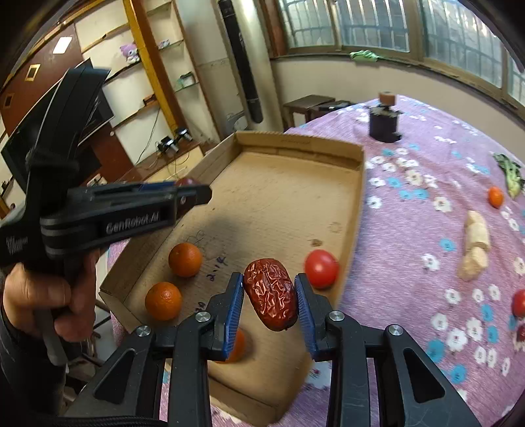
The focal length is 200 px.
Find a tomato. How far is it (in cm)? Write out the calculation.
Location: (321, 268)
Edges: (313, 250), (331, 287)
Apparent size = sqrt((331 - 313)^2 + (287 - 250)^2) = 41 px
True size: about 3.3 cm
Depth = focal length * true size / apparent size = 200 * 3.3 / 41 = 16.1 cm
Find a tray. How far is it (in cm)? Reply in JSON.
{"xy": [295, 143], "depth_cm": 27.2}
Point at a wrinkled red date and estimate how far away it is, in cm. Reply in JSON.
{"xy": [270, 294], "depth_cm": 10.3}
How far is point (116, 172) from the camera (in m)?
1.521
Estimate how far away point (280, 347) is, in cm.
13.8
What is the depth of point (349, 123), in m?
0.349
